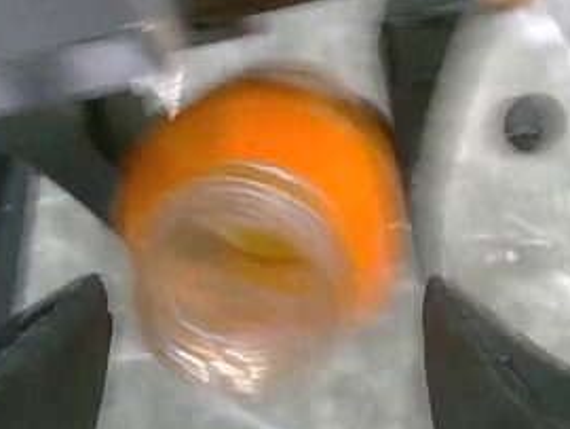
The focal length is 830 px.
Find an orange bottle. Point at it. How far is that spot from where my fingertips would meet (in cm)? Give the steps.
Where the fingertips would meet: at (262, 299), depth ≈ 14.9 cm
Orange bottle: at (260, 206), depth ≈ 15.7 cm
Ahead = object depth − fingertip depth = 15.7 − 14.9 = 0.8 cm
Right of the fingertips ≈ -0.1 cm
Down from the fingertips ≈ -1.7 cm
Straight-line distance = √(ahead² + right² + down²) = √(0.8² + (-0.1)² + (-1.7)²) = 1.9 cm
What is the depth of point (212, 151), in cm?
16.5
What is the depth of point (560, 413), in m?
0.086
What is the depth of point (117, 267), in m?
0.448
